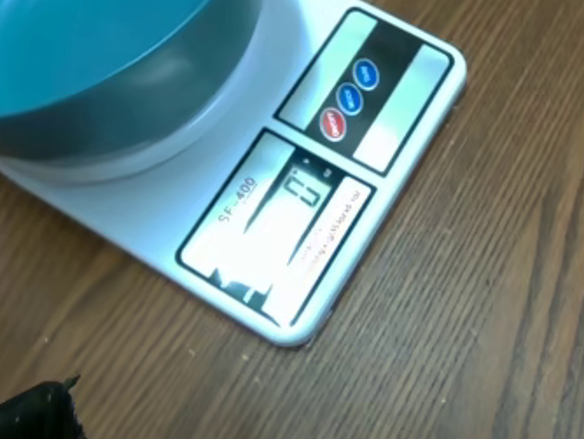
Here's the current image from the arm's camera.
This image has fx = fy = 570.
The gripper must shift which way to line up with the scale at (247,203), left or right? left
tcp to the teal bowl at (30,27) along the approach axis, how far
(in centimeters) 19.7
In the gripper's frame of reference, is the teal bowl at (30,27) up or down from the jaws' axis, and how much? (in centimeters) 3.6 up
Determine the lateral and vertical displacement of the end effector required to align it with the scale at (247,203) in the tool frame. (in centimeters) 4.4 left / 2.6 down
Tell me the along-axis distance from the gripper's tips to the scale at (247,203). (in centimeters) 14.0
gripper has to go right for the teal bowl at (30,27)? no
